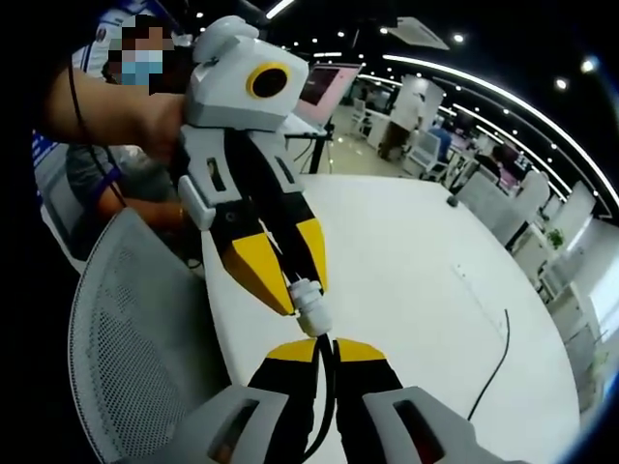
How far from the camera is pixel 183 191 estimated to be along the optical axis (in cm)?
9.4

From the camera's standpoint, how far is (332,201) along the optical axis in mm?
556

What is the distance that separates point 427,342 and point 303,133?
582 mm

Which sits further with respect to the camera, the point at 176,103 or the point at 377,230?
the point at 377,230

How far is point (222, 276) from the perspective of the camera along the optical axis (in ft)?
1.021

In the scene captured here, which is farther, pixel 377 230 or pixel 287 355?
pixel 377 230

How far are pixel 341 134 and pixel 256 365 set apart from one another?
4463 mm

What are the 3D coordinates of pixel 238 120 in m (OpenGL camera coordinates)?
(-0.055, 0.082, -0.115)

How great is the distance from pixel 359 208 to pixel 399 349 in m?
0.390

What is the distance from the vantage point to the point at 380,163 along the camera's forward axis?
10.388ft

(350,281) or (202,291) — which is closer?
(202,291)

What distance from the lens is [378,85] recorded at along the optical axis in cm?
423.3

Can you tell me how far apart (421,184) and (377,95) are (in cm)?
505.8

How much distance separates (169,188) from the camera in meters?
0.538

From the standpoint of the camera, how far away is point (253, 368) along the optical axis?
22.3 cm

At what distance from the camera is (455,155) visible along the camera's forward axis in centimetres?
256.3

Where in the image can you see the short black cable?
[330,387]

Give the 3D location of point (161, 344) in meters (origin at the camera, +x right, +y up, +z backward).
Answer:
(-0.190, -0.125, -0.167)
